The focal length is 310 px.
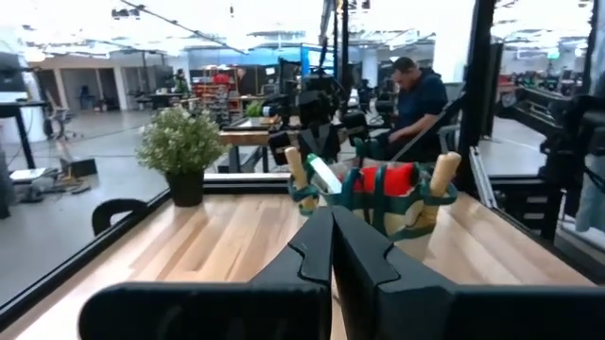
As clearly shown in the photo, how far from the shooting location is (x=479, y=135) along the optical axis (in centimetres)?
72.3

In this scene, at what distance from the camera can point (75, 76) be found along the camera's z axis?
413.2cm

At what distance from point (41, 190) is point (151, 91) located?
1.856 metres

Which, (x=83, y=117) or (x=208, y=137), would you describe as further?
(x=83, y=117)

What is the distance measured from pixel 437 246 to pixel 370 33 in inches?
143.50

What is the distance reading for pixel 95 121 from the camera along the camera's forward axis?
4.350 m

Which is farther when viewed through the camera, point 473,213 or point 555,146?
point 555,146

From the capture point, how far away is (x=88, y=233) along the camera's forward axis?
223.7 cm

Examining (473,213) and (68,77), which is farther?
(68,77)

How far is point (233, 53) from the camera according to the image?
408.7cm

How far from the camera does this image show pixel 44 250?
6.702 ft

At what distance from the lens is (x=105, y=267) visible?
1.391ft

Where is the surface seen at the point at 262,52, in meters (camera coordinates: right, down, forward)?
(-0.564, -1.609, 4.070)

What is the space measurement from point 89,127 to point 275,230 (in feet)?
15.697

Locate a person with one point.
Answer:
[415, 94]

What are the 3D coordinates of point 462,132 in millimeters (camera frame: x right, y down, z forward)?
(383, -98, 738)

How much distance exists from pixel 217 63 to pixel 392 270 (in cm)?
444.9

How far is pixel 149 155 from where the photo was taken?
0.626 meters
